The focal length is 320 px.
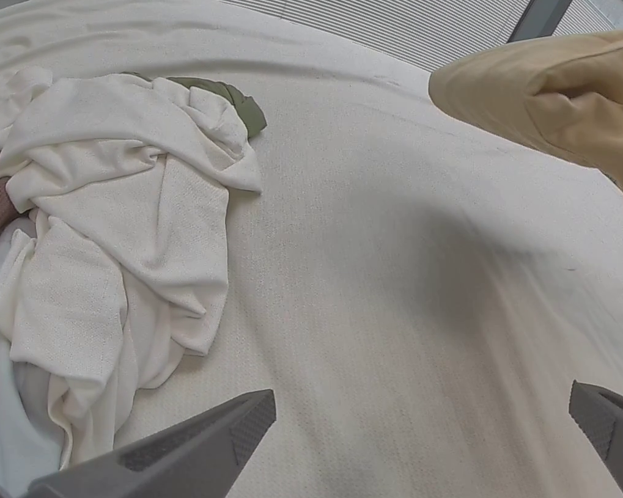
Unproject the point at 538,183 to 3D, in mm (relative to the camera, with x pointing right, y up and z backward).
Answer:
(404, 121, -464)

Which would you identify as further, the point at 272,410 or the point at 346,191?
the point at 346,191

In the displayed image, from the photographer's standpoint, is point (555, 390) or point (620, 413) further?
point (555, 390)

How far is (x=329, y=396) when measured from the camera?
0.532 feet

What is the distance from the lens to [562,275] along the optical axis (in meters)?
0.282

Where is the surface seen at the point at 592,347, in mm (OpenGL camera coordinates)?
(256, -101, -212)

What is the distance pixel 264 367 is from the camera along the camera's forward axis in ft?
0.552

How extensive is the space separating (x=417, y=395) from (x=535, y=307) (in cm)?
16.1

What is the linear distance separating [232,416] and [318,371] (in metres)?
0.095

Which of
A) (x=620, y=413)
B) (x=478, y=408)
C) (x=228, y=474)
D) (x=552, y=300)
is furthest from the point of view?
(x=552, y=300)

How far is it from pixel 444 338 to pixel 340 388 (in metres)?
0.085

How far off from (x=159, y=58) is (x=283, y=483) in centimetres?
47.5

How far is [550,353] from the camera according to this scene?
203mm

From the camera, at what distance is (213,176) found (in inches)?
8.27

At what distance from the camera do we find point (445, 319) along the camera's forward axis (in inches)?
8.37

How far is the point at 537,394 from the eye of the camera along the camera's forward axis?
175mm

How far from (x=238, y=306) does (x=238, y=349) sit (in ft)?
0.087

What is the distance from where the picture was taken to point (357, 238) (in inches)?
9.87

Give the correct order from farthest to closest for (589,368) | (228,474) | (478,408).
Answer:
(589,368)
(478,408)
(228,474)

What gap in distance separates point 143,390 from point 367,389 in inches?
4.52

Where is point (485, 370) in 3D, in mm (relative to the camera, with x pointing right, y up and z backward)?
(114, -87, -186)

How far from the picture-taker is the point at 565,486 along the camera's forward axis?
125mm

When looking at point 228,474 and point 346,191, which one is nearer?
point 228,474
